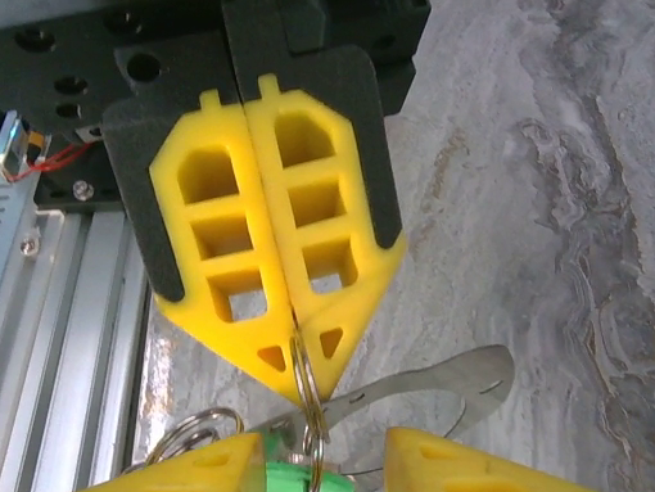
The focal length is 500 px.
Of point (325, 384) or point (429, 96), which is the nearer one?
point (325, 384)

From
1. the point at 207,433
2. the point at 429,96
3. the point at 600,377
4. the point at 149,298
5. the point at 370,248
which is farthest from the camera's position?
the point at 429,96

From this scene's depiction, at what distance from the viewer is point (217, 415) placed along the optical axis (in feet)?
0.857

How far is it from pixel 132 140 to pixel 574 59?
0.441 meters

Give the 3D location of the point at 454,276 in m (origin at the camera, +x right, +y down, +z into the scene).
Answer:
(0.079, 0.020, 0.315)

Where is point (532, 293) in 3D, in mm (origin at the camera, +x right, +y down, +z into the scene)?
(126, 29, 308)

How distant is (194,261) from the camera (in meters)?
0.096

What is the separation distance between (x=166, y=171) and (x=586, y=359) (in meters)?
0.273

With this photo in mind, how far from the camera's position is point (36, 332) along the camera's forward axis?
0.294 metres

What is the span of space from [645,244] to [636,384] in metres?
0.100

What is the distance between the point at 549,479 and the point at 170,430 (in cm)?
23.5

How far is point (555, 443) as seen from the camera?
25.9cm

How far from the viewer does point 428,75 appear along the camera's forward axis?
1.381 ft

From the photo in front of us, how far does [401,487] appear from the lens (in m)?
0.076

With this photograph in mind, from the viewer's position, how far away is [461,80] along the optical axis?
417mm

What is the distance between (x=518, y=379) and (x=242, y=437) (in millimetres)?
233

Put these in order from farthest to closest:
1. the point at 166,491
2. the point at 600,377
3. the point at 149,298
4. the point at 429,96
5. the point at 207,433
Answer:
the point at 429,96
the point at 149,298
the point at 600,377
the point at 207,433
the point at 166,491

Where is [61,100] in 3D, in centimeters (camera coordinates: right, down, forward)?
(-5.8, -3.2, 10.9)

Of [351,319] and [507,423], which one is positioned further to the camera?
[507,423]

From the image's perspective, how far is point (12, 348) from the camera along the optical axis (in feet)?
0.945

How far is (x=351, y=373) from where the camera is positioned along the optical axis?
11.07 inches

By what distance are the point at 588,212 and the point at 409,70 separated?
254mm

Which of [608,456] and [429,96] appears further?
[429,96]
